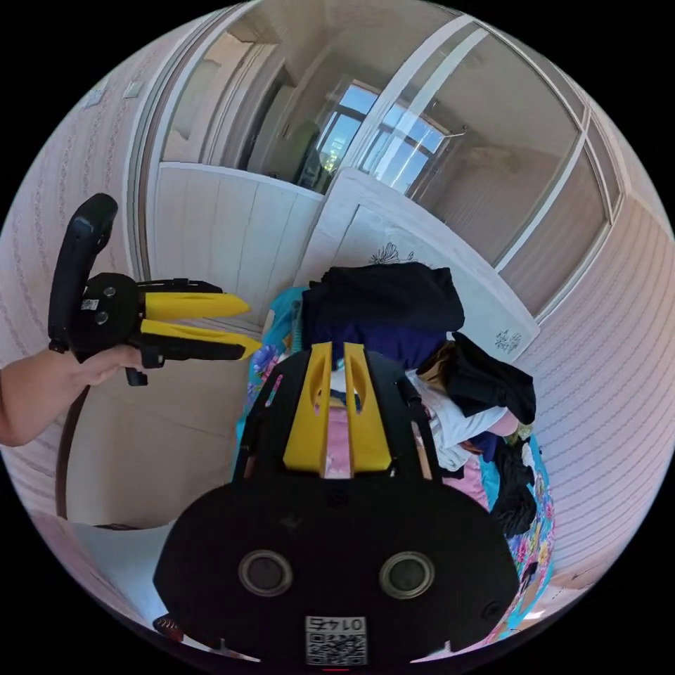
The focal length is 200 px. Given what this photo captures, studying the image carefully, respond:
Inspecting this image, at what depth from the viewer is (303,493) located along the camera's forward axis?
0.045m

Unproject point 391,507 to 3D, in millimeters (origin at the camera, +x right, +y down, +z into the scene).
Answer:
(14, 44, 41)

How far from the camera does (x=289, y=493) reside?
0.045 meters

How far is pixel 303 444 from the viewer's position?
0.212 ft

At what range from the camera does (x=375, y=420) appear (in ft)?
0.240

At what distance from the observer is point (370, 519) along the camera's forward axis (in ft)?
0.126

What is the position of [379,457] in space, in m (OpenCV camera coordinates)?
(0.014, 0.039, 0.060)

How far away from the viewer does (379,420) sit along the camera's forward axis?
0.241 ft

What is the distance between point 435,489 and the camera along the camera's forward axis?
4.4 centimetres

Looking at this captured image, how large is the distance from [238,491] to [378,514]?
4.0 cm

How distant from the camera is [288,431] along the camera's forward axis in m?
0.069

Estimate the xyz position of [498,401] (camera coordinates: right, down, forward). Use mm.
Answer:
(451, 161, 430)

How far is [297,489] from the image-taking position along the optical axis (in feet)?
0.151
